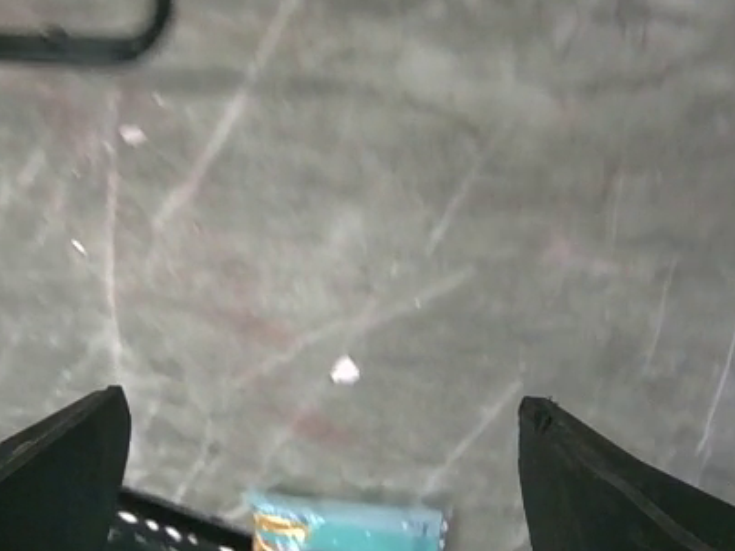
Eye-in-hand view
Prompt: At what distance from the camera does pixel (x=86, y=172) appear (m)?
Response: About 0.271 m.

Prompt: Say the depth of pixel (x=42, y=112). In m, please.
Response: About 0.269 m.

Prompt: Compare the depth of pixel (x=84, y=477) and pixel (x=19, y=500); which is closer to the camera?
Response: Pixel (x=19, y=500).

